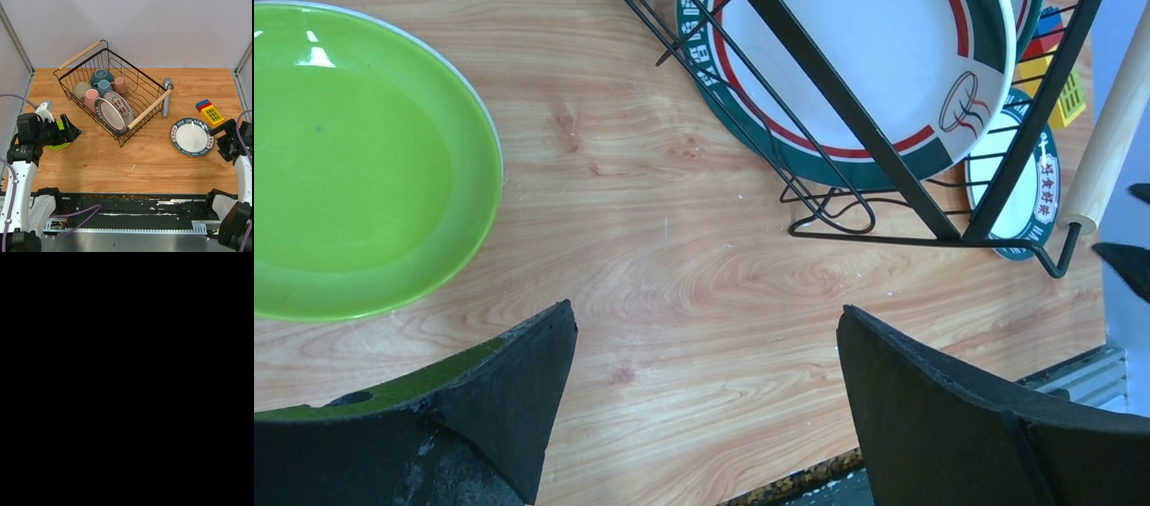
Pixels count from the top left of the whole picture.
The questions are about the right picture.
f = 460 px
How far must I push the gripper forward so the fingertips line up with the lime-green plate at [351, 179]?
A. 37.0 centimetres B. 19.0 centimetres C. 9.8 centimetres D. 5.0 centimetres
C
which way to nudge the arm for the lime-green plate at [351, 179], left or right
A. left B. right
A
